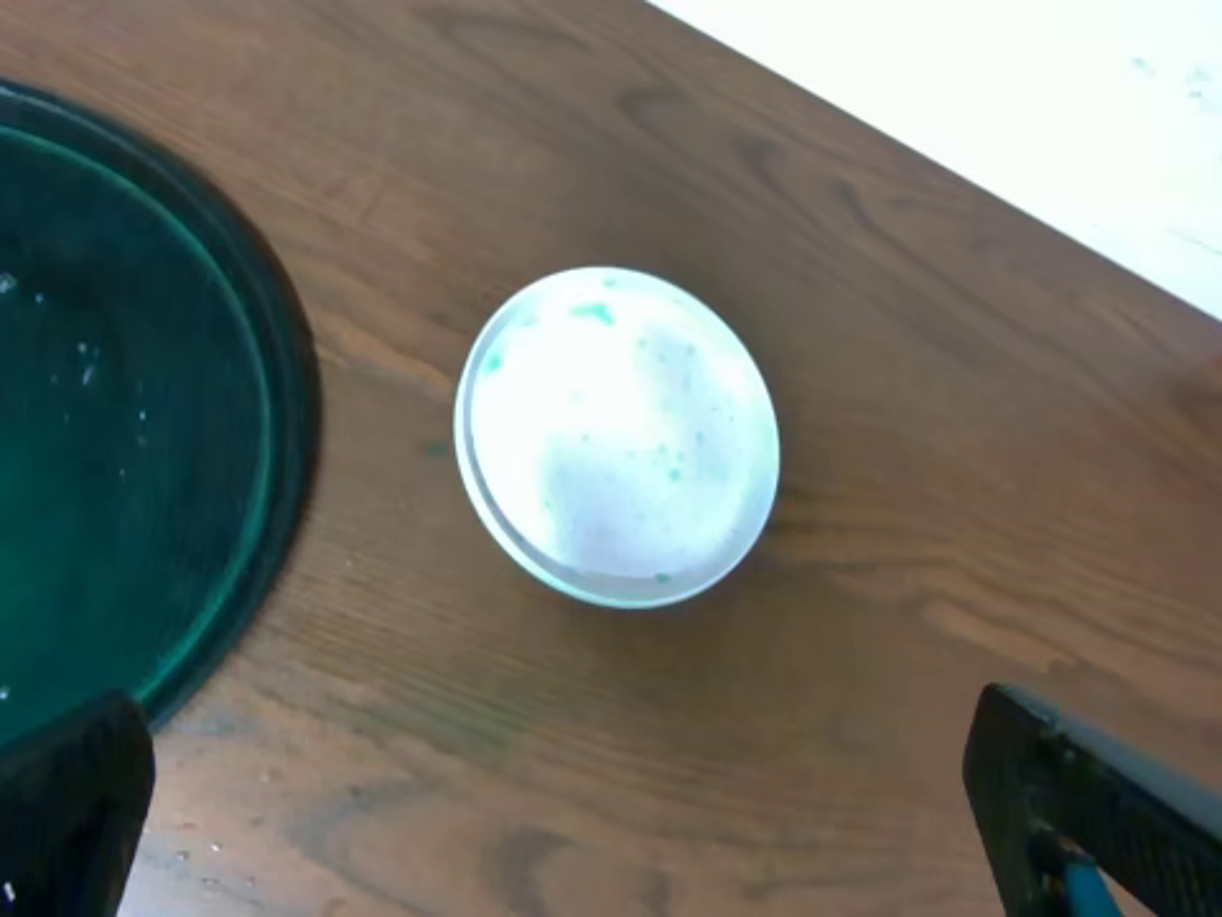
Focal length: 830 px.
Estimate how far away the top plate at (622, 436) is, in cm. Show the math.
True size ≈ 18.9 cm
Edge pixels: (617, 268), (617, 607)
Size in the image = 607 − 268 = 339 px
Distance = focal length × true size / size in the image = 830 × 18.9 / 339 = 46.3 cm
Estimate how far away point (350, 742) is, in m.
0.382
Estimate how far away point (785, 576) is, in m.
0.479
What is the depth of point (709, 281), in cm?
52.6
